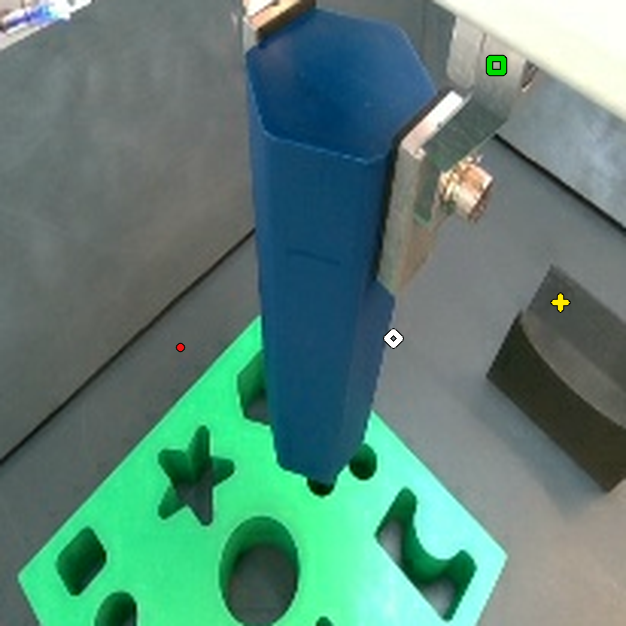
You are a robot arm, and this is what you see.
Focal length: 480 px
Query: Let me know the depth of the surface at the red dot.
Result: 0.440m.
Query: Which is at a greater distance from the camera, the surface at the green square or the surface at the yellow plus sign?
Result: The surface at the yellow plus sign.
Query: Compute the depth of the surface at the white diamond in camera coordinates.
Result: 0.454m.
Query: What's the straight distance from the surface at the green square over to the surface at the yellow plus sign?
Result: 0.408m.
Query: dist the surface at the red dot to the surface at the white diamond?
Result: 0.199m.
